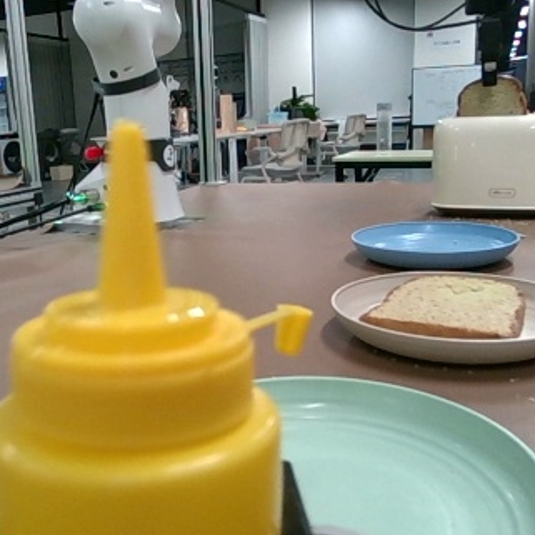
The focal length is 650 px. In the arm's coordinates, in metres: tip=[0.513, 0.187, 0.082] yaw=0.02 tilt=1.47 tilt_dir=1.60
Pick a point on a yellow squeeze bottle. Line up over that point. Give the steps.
Yellow squeeze bottle: at (125, 474)
Where the gripper would land: below the picture
Gap right in the picture ≈ 0.003 m
Gap up in the picture ≈ -0.065 m (measured in the arm's xy plane; from this camera angle, the point appears above the landing spot)
Picture right, in the arm's axes = (cos(yaw), sin(yaw)) = (cos(0.02), sin(0.02)) = (1.000, 0.020)
Picture up, in the arm's axes = (-sin(yaw), cos(yaw)) = (-0.020, 1.000)
Move = gap right × picture right + gap up × picture up = 0.003 × (1.000, 0.020) + (-0.065) × (-0.020, 1.000) = (0.004, -0.065) m
New position = tip + move = (0.513, 0.187) + (0.004, -0.065) = (0.517, 0.122) m
Distance to move = √(0.004² + (-0.065)²) = 0.065 m
Lined up before the move (within 0.02 m)? 0.065 ≥ 0.02, so no
